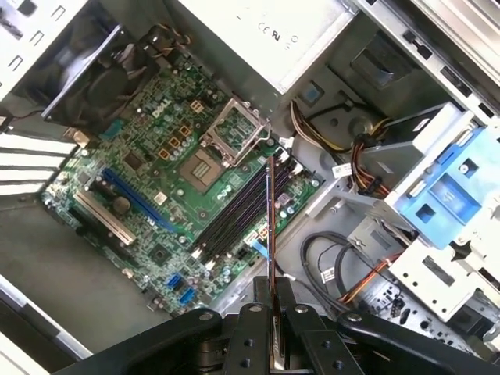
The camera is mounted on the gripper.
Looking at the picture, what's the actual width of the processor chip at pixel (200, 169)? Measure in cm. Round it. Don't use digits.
four centimetres
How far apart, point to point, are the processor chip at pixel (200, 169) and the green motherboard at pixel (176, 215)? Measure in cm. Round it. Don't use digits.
six centimetres
